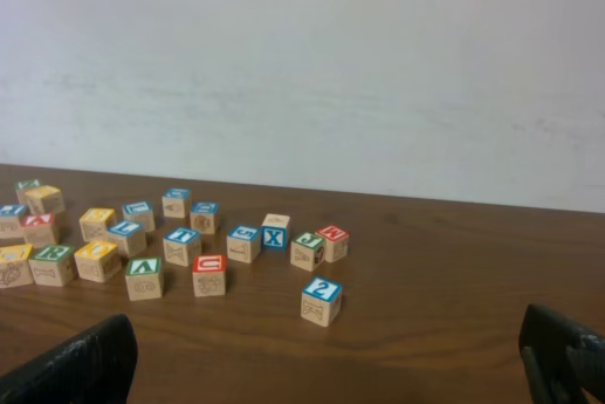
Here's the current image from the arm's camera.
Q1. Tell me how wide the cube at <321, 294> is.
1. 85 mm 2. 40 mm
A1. 2

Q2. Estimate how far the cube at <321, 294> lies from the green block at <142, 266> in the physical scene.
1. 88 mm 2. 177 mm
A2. 2

